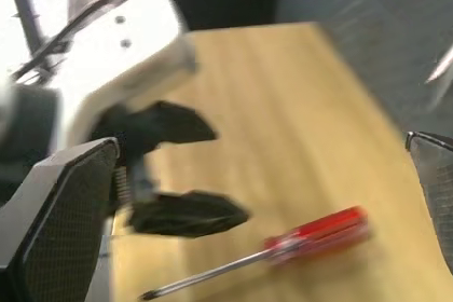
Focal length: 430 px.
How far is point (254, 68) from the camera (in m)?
0.494
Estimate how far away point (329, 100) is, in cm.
45.2
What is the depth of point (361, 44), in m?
0.460
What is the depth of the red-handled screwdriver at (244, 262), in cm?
30.7
